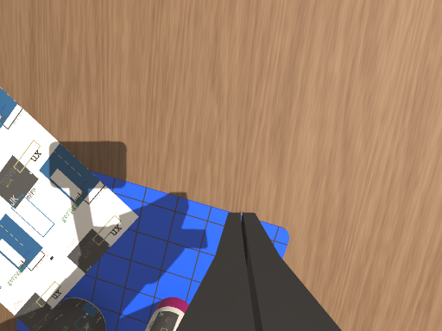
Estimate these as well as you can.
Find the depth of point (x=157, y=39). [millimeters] Roughly 247 millimeters from the viewpoint.
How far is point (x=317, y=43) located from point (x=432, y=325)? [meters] It's about 0.294 meters.
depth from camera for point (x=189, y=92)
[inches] Around 9.9 inches.
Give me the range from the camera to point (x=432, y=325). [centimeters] Close to 26.3 centimeters.
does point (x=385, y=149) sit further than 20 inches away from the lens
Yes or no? no
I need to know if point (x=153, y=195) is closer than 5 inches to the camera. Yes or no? no
